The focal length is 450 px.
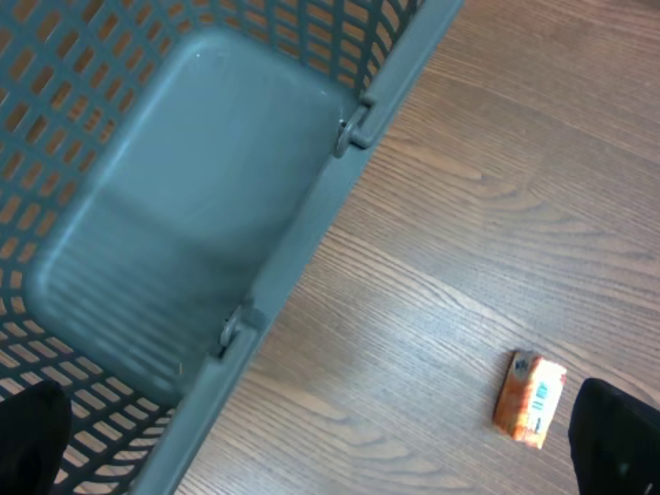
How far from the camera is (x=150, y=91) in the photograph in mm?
465

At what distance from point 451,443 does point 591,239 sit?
246 mm

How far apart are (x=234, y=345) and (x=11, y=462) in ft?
0.34

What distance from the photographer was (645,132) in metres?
0.48

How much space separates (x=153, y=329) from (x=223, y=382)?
0.970 ft

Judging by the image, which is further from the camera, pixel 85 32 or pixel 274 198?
pixel 274 198

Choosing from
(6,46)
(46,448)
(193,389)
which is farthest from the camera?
(6,46)

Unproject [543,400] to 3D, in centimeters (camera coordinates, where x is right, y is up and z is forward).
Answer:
(3.9, -2.8, 8.2)

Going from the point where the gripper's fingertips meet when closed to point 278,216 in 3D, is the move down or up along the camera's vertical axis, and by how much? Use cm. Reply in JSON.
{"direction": "up", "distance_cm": 6.5}

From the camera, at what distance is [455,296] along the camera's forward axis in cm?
45.4

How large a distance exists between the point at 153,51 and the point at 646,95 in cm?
51.7

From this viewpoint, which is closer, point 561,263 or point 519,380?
point 519,380

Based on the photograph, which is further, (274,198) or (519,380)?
(274,198)

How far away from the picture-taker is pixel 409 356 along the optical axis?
17.55 inches

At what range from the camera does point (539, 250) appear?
460 millimetres

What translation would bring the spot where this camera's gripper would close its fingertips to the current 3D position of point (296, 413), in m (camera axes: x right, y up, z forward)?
(-0.028, -0.130, 0.345)

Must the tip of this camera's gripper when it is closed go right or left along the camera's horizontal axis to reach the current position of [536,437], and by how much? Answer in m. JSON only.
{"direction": "right", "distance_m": 0.045}

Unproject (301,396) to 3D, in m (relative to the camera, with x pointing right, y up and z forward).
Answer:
(-0.029, -0.148, 0.442)

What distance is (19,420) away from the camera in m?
0.08

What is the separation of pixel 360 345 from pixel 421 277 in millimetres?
92

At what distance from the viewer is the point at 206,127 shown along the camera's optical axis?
0.47 metres

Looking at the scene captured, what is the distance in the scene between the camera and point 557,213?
18.33 inches

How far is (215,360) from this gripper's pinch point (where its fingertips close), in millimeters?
93

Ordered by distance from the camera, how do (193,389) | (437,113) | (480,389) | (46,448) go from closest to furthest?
(46,448) < (193,389) < (480,389) < (437,113)

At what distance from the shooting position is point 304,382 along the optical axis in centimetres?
44.4

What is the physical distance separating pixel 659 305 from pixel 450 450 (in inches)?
9.81

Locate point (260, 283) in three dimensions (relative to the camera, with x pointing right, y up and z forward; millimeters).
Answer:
(-30, -16, 189)
